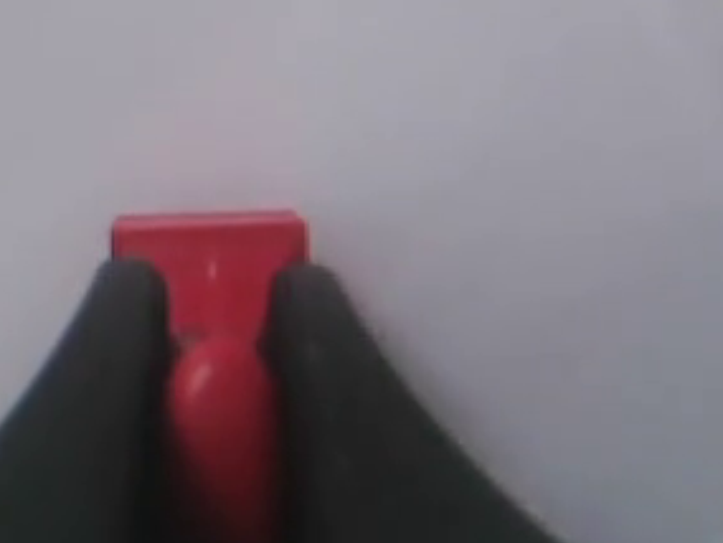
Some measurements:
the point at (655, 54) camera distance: 151mm
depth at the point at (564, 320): 153mm
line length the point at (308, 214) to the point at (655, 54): 45mm
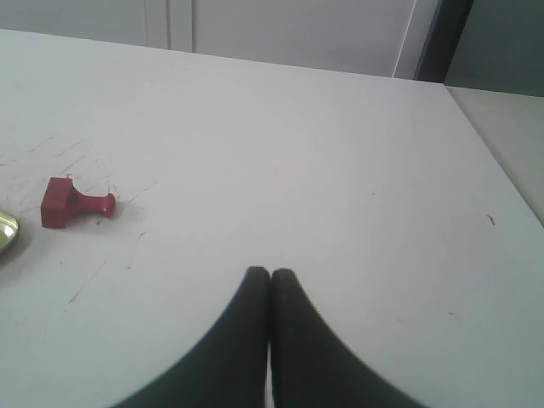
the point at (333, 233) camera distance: 372mm
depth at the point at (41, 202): 363mm
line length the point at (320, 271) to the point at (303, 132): 223mm
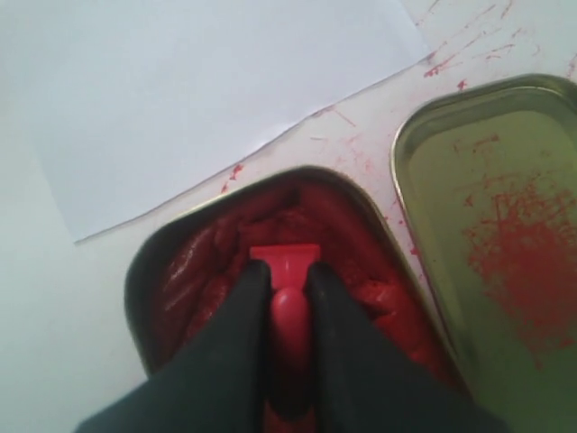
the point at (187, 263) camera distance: 136mm
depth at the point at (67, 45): 178mm
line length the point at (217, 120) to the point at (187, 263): 62mm
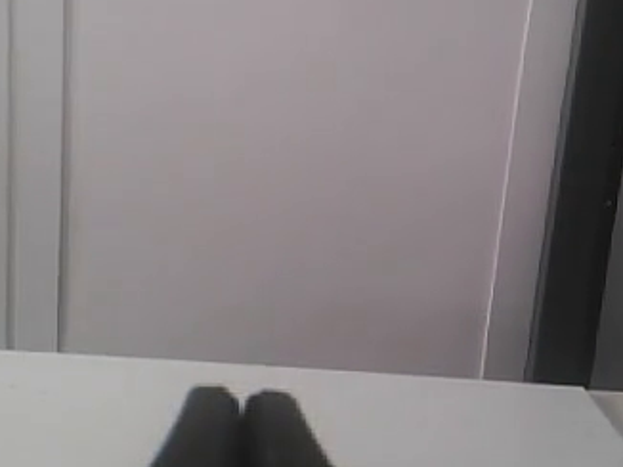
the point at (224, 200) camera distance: 967mm
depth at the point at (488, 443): 657mm
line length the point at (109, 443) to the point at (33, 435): 51mm
